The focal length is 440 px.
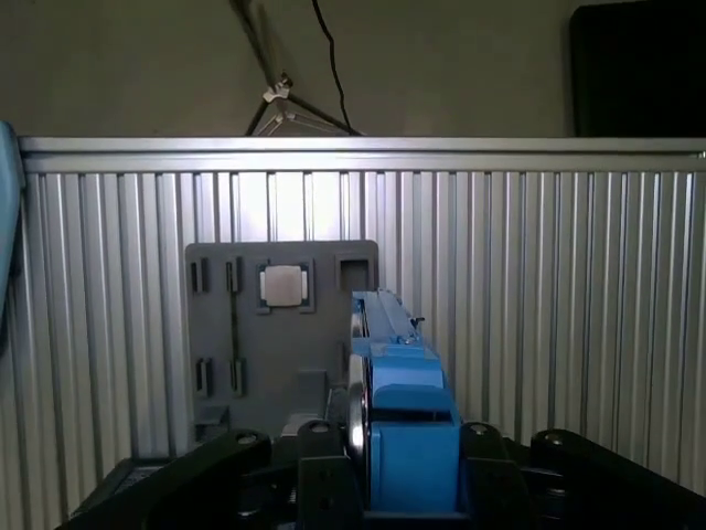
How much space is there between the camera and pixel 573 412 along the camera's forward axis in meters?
0.509

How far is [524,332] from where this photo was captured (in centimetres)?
49.8

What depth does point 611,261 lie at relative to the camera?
1.641ft

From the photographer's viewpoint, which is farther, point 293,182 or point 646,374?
point 646,374

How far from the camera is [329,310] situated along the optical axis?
1.552ft

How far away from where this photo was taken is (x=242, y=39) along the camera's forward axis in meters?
1.190

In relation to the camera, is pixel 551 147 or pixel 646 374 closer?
pixel 551 147

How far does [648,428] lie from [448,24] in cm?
114.0

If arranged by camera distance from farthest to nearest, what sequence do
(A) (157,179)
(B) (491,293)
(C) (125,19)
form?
(C) (125,19)
(B) (491,293)
(A) (157,179)

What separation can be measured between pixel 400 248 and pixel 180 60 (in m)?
1.035

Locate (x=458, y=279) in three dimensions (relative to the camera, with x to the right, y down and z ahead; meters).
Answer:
(0.117, 0.010, 0.488)

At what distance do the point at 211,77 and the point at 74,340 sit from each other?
94.5cm

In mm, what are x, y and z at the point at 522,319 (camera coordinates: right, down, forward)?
(193, 56, 499)

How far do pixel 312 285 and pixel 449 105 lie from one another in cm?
95.9

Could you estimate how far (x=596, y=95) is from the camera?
3.876 ft

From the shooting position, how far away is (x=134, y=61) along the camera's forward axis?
46.29 inches

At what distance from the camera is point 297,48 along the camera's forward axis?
119.3cm
